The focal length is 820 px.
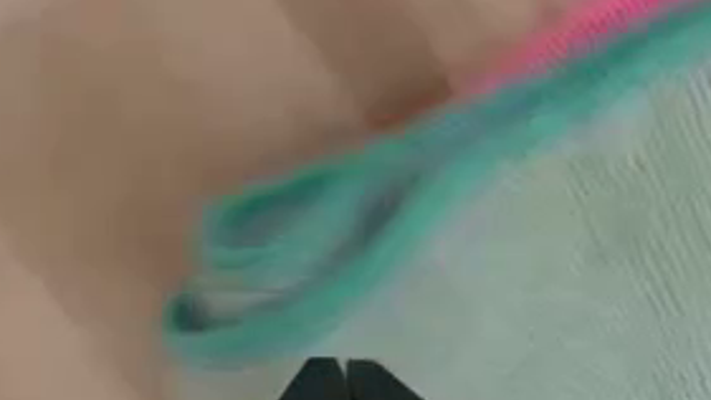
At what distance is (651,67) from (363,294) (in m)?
0.080

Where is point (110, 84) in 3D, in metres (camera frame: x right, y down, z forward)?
(-0.047, -0.022, 0.155)

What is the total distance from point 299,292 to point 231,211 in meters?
0.022

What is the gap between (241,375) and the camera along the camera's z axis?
172 millimetres

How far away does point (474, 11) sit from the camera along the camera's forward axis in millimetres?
175

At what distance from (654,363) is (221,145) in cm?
11.8

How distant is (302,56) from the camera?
16.5cm

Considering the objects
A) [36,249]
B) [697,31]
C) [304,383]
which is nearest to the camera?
[304,383]

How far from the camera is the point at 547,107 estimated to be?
0.180m

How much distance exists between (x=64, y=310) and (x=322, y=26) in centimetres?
7.6

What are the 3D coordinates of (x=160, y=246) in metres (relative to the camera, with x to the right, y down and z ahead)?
(-0.040, 0.009, 0.163)

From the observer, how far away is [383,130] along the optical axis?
6.81 inches

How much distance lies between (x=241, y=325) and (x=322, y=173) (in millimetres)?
35

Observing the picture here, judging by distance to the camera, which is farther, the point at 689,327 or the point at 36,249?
the point at 689,327

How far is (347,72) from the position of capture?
0.553 ft

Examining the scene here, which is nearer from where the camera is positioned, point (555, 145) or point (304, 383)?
point (304, 383)

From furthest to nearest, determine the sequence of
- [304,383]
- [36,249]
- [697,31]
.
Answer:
[697,31] > [36,249] > [304,383]

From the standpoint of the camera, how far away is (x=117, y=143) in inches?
6.18

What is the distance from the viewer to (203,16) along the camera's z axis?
0.518 ft

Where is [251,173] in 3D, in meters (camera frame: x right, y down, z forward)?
(-0.021, -0.005, 0.166)

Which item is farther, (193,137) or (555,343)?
(555,343)

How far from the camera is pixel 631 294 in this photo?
0.649ft
